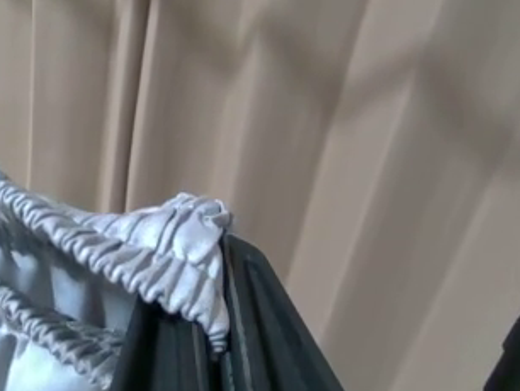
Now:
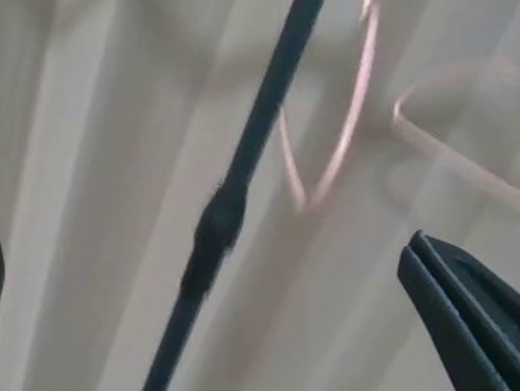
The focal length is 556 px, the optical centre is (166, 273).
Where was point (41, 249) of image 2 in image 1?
[312, 313]
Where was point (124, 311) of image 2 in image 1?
[391, 378]
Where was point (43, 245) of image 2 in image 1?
[314, 310]
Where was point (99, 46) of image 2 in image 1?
[387, 131]
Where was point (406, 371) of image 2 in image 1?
out of view
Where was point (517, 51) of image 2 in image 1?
out of view
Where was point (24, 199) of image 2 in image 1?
[297, 266]
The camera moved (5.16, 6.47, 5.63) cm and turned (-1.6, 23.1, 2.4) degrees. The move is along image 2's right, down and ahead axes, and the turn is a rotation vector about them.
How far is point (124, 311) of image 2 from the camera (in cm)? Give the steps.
Same point in image 1: (391, 378)
Lens distortion: small
With the camera's turn undone = (391, 378) rotated by (1.6, -23.1, -2.4) degrees = (159, 350)
Disparity in y = 350 - 311 = 39 px
Pixels from centre = 350 - 273 = 77 px
Depth = (focal length * move down - pixels from centre * move ahead) / disparity = (556 * 6.47 - 77 * 5.63) / 39 = (3597.32 - 433.51) / 39 = 3163.81 / 39 = 81.1 cm
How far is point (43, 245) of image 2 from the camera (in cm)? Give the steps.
Same point in image 1: (314, 310)
Lens distortion: small
With the camera's turn undone = (314, 310) rotated by (1.6, -23.1, -2.4) degrees = (87, 292)
Disparity in y = 292 - 245 = 47 px
Pixels from centre = 292 - 273 = 19 px
Depth = (focal length * move down - pixels from centre * move ahead) / disparity = (556 * 6.47 - 19 * 5.63) / 47 = (3597.32 - 106.97) / 47 = 3490.35 / 47 = 74.3 cm
